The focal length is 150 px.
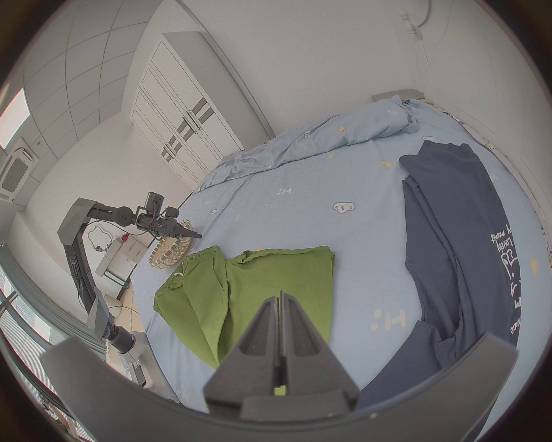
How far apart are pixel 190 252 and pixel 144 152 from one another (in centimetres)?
248.6

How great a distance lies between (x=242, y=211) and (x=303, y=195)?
0.813 feet

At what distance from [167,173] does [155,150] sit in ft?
1.399

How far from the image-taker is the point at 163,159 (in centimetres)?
193.6

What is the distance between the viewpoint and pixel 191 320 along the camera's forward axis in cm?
28.5

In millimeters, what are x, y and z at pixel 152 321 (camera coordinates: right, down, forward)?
(-443, 363, 378)

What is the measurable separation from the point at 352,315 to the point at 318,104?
165.4 centimetres

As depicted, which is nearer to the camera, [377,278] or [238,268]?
[377,278]

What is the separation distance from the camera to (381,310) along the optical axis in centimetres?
16.6

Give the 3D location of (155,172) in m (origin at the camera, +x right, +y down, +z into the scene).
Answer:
(-2.007, -0.822, 2.026)

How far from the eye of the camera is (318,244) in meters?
0.302

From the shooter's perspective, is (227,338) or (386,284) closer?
(386,284)

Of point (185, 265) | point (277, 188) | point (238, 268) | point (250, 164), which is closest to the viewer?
point (238, 268)

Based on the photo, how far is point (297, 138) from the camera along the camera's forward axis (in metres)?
0.655

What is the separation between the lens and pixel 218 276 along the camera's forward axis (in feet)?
1.140

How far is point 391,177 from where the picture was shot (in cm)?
30.8

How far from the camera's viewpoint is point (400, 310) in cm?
15.0

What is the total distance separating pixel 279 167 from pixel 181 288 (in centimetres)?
62.7

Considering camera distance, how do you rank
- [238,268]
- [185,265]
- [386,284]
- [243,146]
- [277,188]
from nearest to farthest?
1. [386,284]
2. [238,268]
3. [185,265]
4. [277,188]
5. [243,146]

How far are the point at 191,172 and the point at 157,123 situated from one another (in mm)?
837

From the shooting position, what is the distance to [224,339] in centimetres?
23.6

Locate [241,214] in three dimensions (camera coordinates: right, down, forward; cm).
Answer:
(-12.7, -2.6, 55.2)

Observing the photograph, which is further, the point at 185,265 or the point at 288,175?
the point at 288,175
